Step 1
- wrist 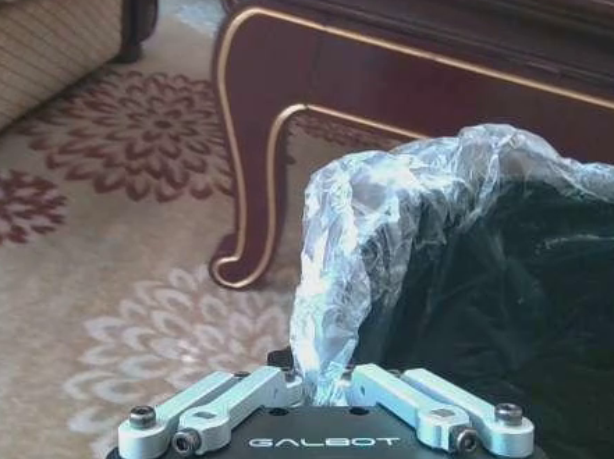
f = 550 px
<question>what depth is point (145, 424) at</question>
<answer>13.9 centimetres</answer>
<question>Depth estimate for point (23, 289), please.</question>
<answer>72.7 centimetres</answer>
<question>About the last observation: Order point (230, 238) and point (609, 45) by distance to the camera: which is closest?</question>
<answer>point (609, 45)</answer>
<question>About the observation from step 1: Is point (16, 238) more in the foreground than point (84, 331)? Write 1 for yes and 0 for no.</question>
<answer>0</answer>
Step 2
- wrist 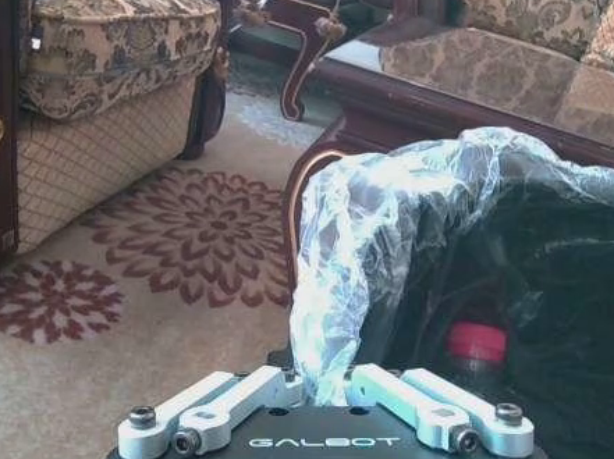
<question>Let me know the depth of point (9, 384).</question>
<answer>71.7 centimetres</answer>
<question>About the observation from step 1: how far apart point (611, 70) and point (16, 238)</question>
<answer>79.6 centimetres</answer>
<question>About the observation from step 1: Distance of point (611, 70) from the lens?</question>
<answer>55.1 centimetres</answer>
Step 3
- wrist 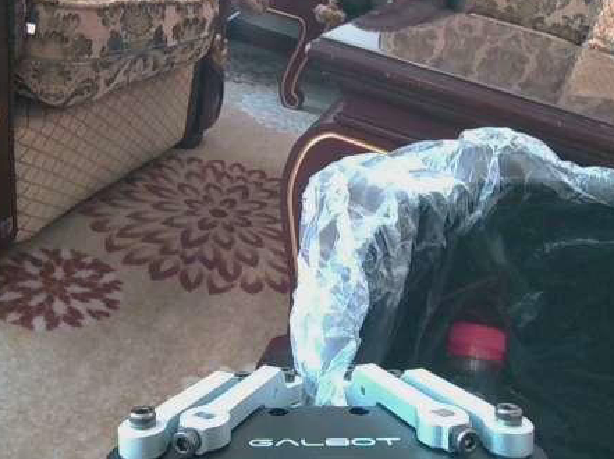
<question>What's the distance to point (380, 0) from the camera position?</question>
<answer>175.6 centimetres</answer>
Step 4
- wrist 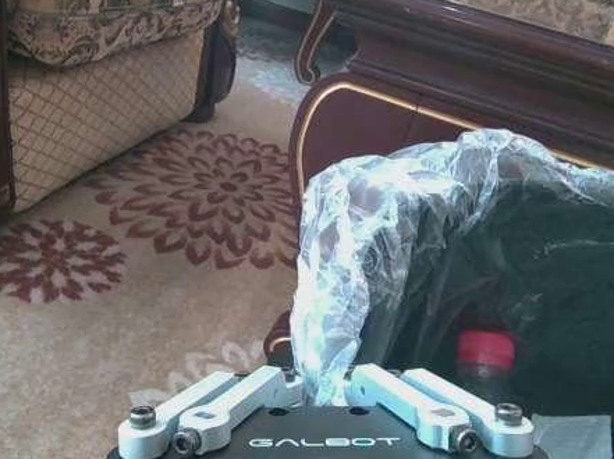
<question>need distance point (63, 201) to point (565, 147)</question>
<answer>82.7 centimetres</answer>
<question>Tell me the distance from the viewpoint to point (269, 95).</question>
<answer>173.9 centimetres</answer>
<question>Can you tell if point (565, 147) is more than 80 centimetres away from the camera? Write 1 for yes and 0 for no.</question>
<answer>0</answer>
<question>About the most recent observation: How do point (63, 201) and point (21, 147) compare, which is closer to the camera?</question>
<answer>point (21, 147)</answer>
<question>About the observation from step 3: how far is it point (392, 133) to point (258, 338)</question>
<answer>45.1 centimetres</answer>
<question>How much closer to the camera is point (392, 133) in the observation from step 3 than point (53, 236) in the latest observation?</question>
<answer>28.5 centimetres</answer>
